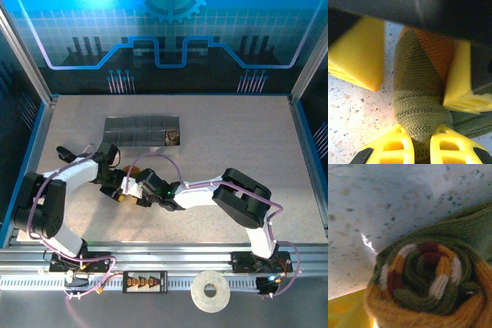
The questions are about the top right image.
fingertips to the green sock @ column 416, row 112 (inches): 0.9
